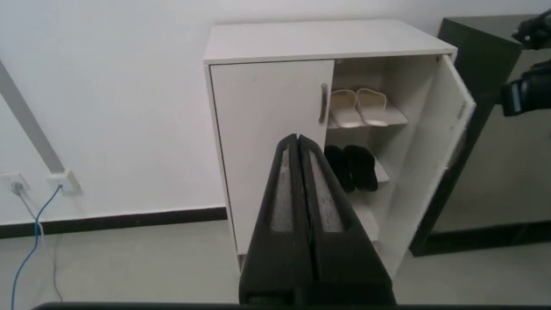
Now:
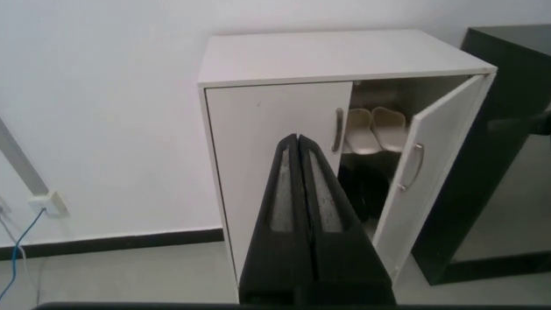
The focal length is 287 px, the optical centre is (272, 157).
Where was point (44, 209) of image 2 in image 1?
[60, 186]
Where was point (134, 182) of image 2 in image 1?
[143, 161]
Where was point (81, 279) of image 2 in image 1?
[93, 253]
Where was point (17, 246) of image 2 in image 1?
[36, 222]
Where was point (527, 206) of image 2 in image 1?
[497, 178]
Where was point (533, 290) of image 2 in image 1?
[509, 260]
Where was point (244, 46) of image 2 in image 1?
[243, 33]
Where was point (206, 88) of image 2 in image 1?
[211, 65]
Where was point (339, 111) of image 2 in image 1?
[324, 87]
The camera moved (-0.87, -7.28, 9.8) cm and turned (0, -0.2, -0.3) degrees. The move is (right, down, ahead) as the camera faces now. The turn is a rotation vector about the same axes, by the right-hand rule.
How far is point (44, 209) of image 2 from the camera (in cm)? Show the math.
Match in image 1: (60, 186)
Lens distortion: small
Corrected for the turn = (60, 186) rotated by (0, 0.2, 0.3) degrees = (61, 185)
Shift in y = 185 − 209 = -24 px
Pixels from centre = 185 − 157 = 28 px
Depth = (focal length × move down − pixels from centre × move ahead) ÷ shift = (287 × (-7.28) − 28 × 9.8) ÷ (-24) = (-2089.36 − 274.4) ÷ (-24) = -2363.76 ÷ (-24) = 98.5 cm
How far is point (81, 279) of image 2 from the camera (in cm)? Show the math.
Match in image 1: (93, 253)
Lens distortion: small
Corrected for the turn = (93, 253) rotated by (0, 0.2, 0.3) degrees = (94, 252)
Shift in y = 252 − 279 = -27 px
Pixels from centre = 252 − 157 = 95 px
Depth = (focal length × move down − pixels from centre × move ahead) ÷ shift = (287 × (-7.28) − 95 × 9.8) ÷ (-27) = (-2089.36 − 931) ÷ (-27) = -3020.36 ÷ (-27) = 111.9 cm
